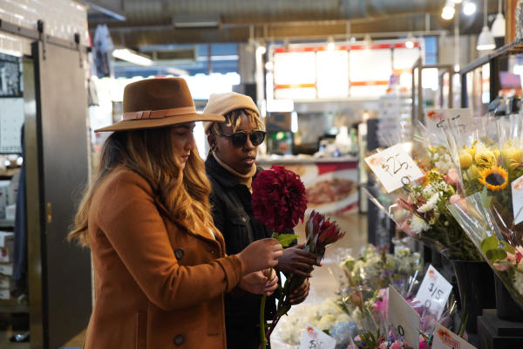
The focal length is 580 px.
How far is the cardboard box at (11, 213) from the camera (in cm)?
444.1
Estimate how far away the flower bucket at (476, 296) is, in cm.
177.1
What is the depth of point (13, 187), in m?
4.520
